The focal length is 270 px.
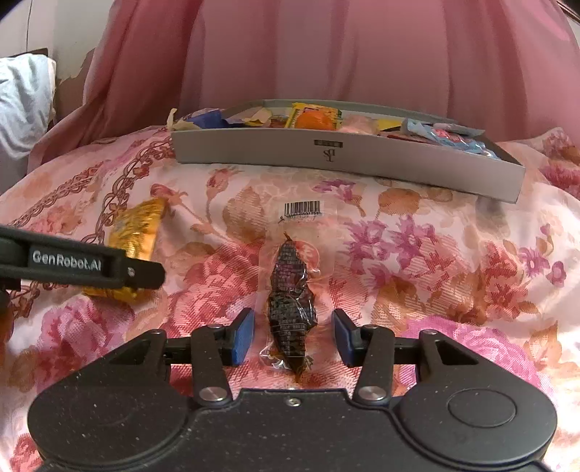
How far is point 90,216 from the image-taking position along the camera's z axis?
23.7 centimetres

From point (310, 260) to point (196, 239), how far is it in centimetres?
9.8

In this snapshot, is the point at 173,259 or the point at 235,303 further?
the point at 173,259

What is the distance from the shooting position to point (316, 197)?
206 mm

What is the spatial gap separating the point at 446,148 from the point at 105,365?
240 mm

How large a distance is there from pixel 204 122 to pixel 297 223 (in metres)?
0.206

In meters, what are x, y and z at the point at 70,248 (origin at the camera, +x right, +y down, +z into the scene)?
(-0.097, -0.001, 0.088)

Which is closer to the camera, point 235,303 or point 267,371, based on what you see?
point 267,371

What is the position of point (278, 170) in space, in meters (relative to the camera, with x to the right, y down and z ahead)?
(-0.012, -0.068, 0.228)

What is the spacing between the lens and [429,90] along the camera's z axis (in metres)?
0.426

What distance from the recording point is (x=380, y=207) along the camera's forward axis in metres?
0.193

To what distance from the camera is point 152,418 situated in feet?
0.142

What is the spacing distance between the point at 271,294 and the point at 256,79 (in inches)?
21.67

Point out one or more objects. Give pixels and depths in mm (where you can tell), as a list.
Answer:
- white pillow (21, 105)
- grey box (344, 159): 213 mm
- gold packet (134, 232): 188 mm
- clear wrapper (290, 309)

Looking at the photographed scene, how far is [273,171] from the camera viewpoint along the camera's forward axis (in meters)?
0.229

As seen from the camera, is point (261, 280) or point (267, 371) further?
point (261, 280)

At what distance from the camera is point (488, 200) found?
19.6 cm

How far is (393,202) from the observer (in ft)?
0.635
